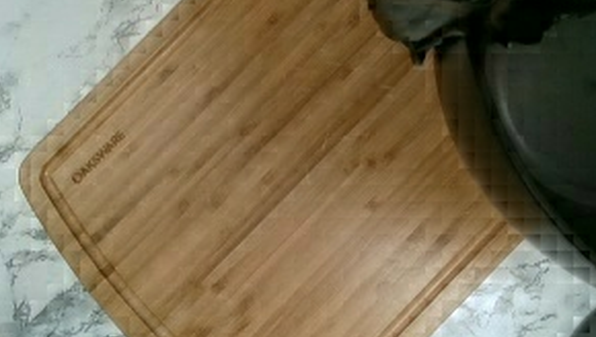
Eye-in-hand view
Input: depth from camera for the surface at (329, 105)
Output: 45.6 centimetres
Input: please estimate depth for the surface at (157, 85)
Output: 47.2 centimetres
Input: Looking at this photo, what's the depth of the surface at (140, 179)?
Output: 46.5 centimetres
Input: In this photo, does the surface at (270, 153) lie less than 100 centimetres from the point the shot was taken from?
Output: Yes
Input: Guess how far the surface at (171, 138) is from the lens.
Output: 46.5 centimetres
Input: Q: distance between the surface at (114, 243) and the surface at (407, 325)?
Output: 21.6 centimetres
